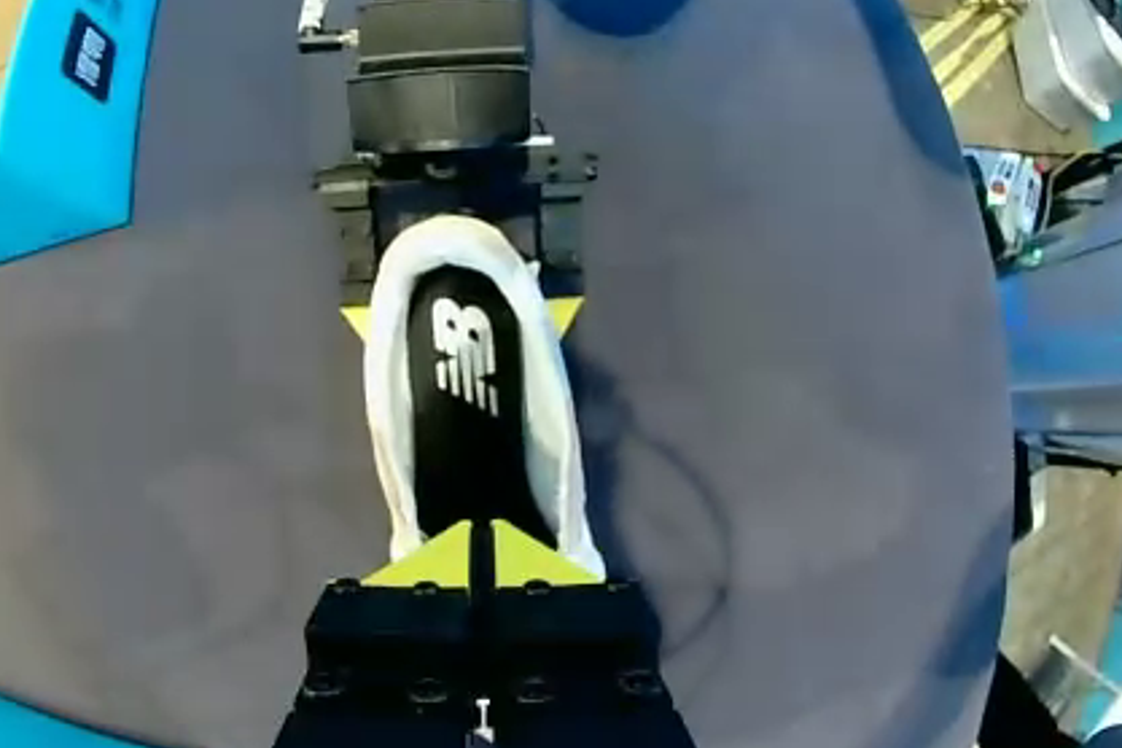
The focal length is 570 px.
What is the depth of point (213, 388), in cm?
32.9
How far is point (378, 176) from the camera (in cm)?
26.3
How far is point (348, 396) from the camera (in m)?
0.325
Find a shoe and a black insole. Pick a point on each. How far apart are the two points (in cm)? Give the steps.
Shoe: at (469, 399), depth ≈ 28.3 cm
Black insole: at (464, 332), depth ≈ 28.8 cm
Gap across the image ≈ 3.4 cm
Depth gap = 28.8 - 28.3 = 0.5 cm
Straight-line distance = sqrt(gap across the image^2 + depth gap^2) = sqrt(3.4^2 + 0.5^2) = 3.4 cm
